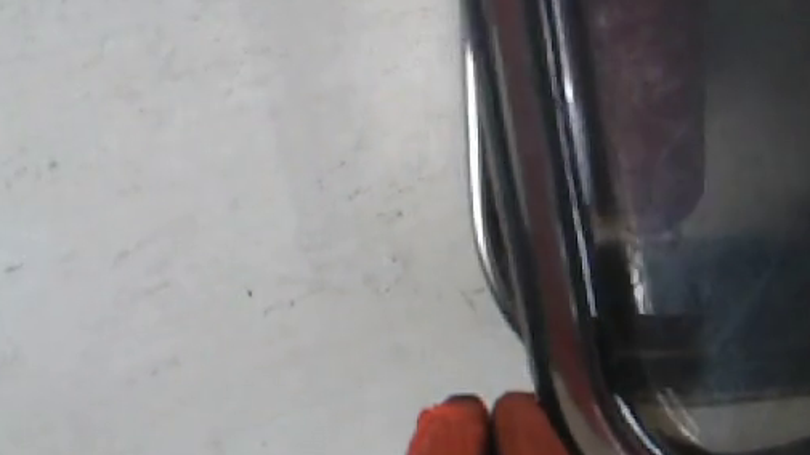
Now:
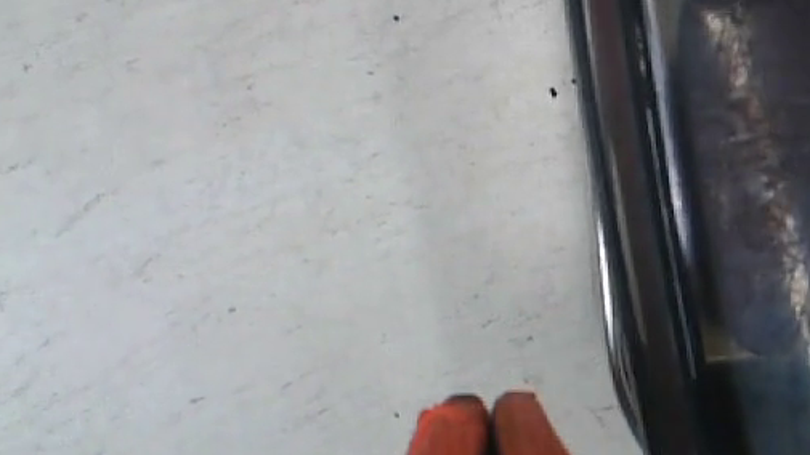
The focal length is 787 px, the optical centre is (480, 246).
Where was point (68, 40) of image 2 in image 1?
out of view
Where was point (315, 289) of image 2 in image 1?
[154, 144]
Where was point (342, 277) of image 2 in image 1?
[186, 133]
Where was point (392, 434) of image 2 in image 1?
[245, 312]
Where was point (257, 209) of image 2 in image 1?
[82, 45]
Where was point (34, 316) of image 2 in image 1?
out of view
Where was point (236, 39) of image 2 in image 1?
out of view
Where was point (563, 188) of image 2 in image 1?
[445, 45]
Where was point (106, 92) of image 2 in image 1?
out of view
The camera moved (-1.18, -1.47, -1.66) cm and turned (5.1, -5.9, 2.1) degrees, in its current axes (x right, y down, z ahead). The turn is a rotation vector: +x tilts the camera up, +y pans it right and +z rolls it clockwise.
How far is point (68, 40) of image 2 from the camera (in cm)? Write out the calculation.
In image 1: out of view, so can't triangulate
Depth ≈ 18.4 cm
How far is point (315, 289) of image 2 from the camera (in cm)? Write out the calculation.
In image 1: (154, 144)
Lens distortion: small
Corrected for the turn = (154, 144) rotated by (-5.1, 5.9, -2.1) degrees = (245, 227)
Disparity in x = 245 - 315 = -70 px
Pixels from centre = 245 - 480 = -235 px
Depth = (focal length * move right - pixels from centre * move ahead) / disparity = (787 * (-1.18) - (-235) * (-1.66)) / (-70) = (-928.66 - 390.1) / (-70) = -1318.76 / (-70) = 18.8 cm
